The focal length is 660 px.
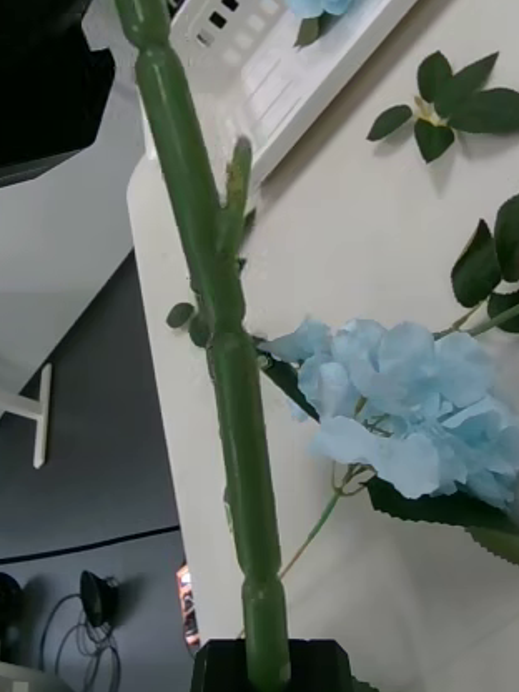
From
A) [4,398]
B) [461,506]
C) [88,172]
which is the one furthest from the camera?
[4,398]

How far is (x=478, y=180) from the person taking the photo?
459mm

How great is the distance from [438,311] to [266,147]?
28.6 centimetres

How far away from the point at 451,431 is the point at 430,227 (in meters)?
0.20

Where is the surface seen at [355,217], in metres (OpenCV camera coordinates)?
(0.082, -0.110, 0.556)

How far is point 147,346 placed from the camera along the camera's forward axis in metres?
2.63

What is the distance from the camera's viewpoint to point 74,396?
10.103ft

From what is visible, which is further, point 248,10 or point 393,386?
point 248,10

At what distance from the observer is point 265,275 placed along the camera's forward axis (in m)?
0.63

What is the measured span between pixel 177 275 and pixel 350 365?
1.572 feet

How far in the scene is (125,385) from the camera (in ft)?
8.81

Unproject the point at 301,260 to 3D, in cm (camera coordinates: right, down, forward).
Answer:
(3.9, -7.8, 59.6)

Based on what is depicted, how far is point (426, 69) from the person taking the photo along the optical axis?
1.725 feet

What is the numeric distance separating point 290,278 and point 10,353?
313.8 centimetres

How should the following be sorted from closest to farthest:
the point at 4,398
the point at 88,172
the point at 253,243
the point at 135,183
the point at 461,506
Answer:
the point at 461,506 → the point at 253,243 → the point at 135,183 → the point at 88,172 → the point at 4,398

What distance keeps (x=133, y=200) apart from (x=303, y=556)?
70.5 cm

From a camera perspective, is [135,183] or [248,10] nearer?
[248,10]

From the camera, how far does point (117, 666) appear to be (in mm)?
2008

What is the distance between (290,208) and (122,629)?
180.3 centimetres

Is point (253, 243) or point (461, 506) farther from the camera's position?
point (253, 243)

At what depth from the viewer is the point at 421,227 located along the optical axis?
488mm

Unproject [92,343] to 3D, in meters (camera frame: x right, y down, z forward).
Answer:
(-0.797, -0.014, 3.126)

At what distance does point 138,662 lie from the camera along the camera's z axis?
75.55 inches
